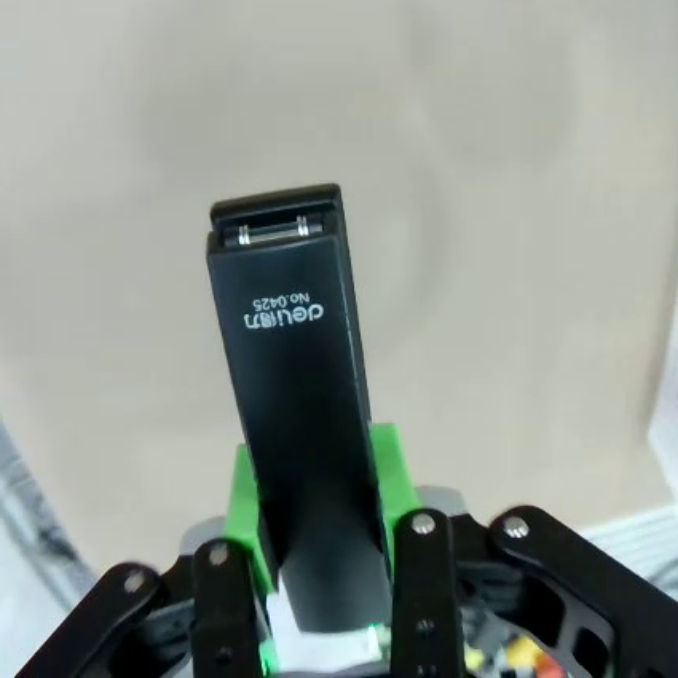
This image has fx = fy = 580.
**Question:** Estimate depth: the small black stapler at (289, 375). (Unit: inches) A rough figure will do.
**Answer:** Approximately 5in.

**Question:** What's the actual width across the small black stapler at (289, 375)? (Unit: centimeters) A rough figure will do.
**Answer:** Approximately 3cm.

